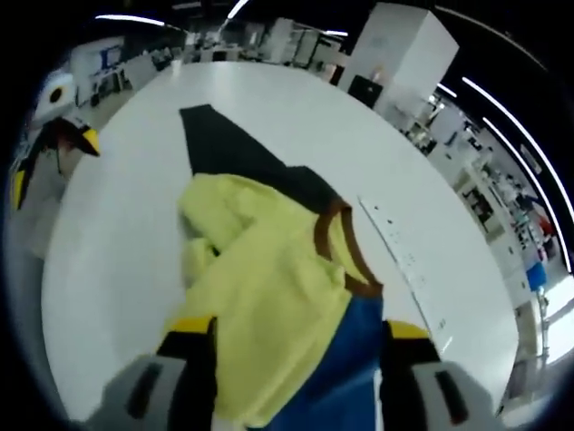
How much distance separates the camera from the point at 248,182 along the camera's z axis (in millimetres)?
259

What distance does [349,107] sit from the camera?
0.75m

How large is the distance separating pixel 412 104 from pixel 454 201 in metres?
2.02

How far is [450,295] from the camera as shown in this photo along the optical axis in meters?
0.23

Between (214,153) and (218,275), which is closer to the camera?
(218,275)

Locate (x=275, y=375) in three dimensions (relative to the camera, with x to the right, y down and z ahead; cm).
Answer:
(-1.1, 11.7, 10.5)

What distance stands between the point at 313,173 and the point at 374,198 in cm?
13.7

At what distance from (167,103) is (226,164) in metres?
0.40

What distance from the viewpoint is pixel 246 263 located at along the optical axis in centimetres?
15.2

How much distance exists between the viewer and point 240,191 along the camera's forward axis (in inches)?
9.73

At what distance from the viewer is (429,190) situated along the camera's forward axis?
0.46 metres

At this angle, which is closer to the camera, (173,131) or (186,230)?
(186,230)

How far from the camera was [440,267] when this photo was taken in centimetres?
27.0

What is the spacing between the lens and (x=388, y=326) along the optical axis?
0.272 feet

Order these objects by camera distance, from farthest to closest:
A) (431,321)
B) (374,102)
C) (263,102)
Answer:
(374,102) > (263,102) > (431,321)

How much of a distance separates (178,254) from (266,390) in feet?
0.53

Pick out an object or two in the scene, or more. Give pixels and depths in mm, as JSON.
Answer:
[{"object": "brown collar", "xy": [344, 257], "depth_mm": 226}, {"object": "blue sheet", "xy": [351, 366], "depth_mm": 139}, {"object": "thin white strip", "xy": [405, 261], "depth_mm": 255}, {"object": "garment", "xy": [268, 288], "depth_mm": 149}]

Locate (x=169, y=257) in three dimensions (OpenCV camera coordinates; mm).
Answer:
(-131, 43, 178)
